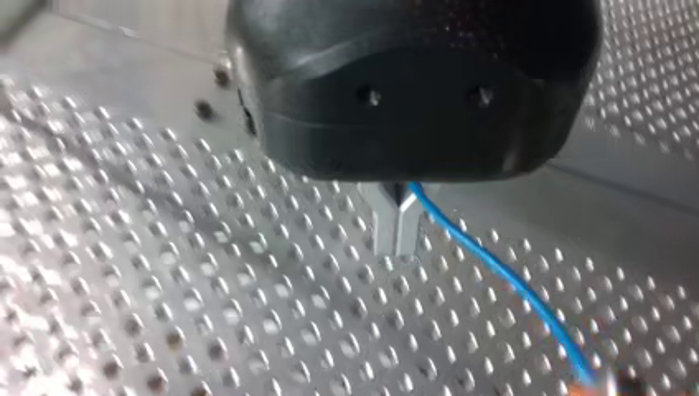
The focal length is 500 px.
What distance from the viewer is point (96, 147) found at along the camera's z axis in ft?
0.921

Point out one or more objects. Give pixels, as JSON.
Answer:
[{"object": "cable", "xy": [500, 269]}]

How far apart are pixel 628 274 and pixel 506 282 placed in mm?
82

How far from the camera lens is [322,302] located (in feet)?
0.841

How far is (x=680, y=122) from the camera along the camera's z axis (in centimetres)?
39.8

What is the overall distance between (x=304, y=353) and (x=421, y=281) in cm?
7.6

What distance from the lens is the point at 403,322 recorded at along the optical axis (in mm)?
259

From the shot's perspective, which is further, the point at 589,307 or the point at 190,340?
the point at 589,307

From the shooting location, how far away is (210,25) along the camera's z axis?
35.3 centimetres

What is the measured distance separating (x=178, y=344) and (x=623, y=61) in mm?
413

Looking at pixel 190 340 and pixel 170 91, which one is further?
pixel 170 91

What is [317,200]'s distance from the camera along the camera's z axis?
0.290 metres

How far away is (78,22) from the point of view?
0.329 metres

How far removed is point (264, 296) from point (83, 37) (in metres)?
0.214

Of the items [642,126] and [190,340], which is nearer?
[190,340]

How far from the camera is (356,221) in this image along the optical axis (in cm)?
28.7

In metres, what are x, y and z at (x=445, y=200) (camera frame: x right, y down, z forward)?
(0.057, -0.005, 0.308)

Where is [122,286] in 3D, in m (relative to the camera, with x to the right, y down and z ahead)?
(-0.111, 0.037, 0.241)
